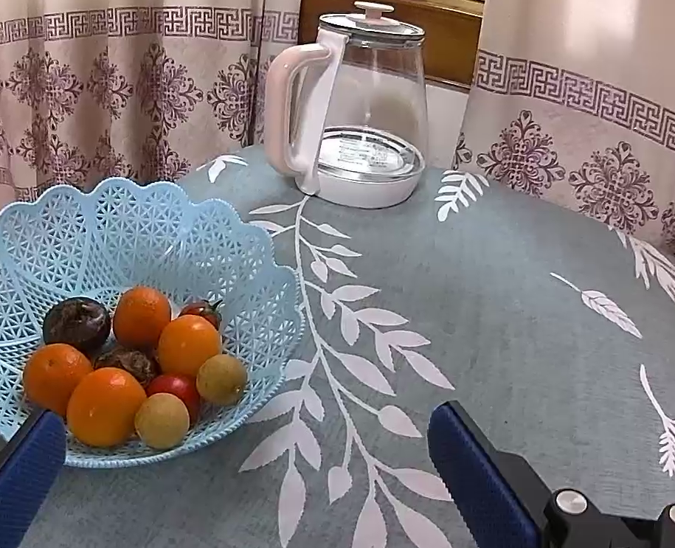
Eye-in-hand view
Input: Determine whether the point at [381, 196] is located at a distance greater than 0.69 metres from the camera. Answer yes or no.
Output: no
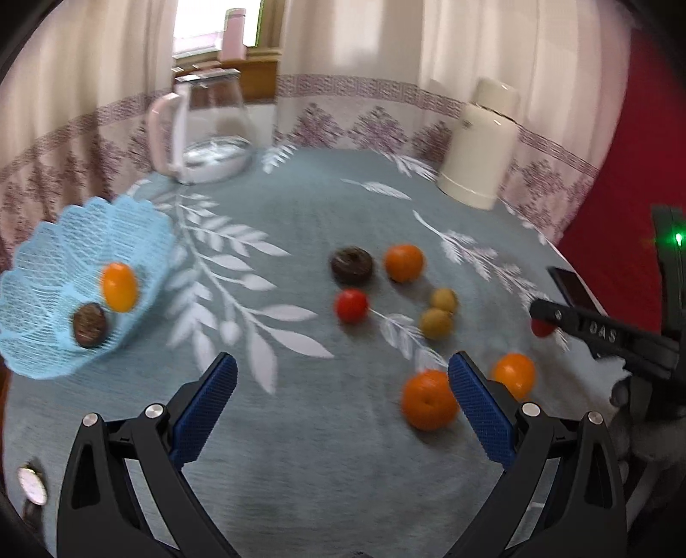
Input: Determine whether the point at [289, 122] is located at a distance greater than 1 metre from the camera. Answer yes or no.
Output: no
